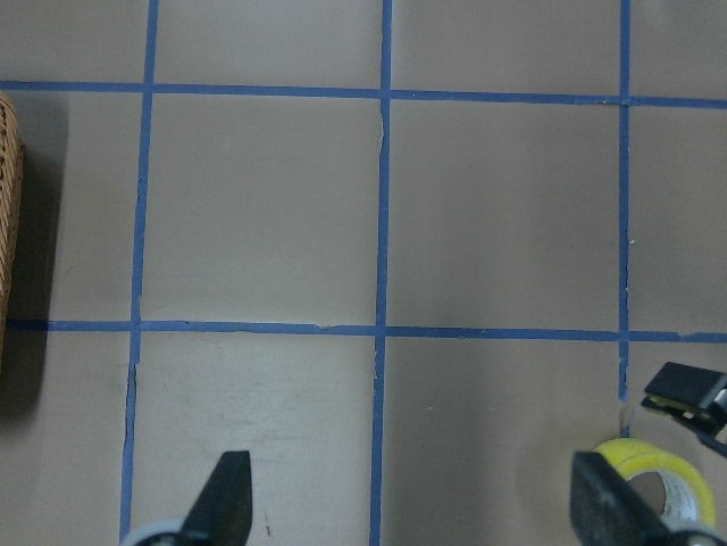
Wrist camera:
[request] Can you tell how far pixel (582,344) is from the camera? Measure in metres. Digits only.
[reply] 0.523
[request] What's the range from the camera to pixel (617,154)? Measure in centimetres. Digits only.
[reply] 52.1
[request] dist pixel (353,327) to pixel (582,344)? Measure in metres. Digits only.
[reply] 0.225
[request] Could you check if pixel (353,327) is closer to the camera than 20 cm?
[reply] no
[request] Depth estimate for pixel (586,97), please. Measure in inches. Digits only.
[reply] 20.5
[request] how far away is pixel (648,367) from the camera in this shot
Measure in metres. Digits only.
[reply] 0.526
